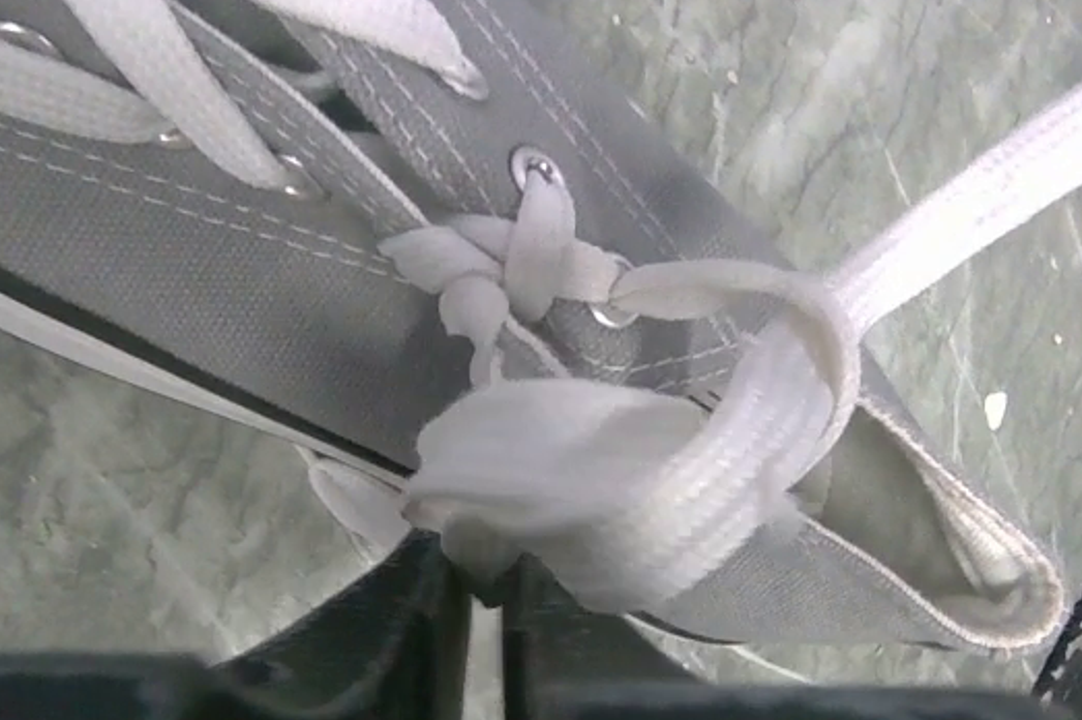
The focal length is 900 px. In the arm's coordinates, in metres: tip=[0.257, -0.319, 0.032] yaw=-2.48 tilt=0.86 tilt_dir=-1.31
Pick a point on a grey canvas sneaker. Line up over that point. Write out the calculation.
Grey canvas sneaker: at (212, 133)
Going straight down, the gripper lands at: (486, 513)
Error right in the picture ≈ -0.044 m
Error up in the picture ≈ 0.054 m
Picture right, in the arm's axes = (cos(yaw), sin(yaw)) = (cos(-2.48), sin(-2.48)) = (-0.789, -0.614)
Picture up, in the arm's axes = (-sin(yaw), cos(yaw)) = (0.614, -0.789)
Move = error right × picture right + error up × picture up = -0.044 × (-0.789, -0.614) + 0.054 × (0.614, -0.789) = (0.068, -0.016) m
Goal = tip + move = (0.257, -0.319) + (0.068, -0.016) = (0.325, -0.335) m
Length of the move = √(0.068² + (-0.016)²) = 0.070 m
Lined up before the move (within 0.02 m)? 0.070 ≥ 0.02, so no
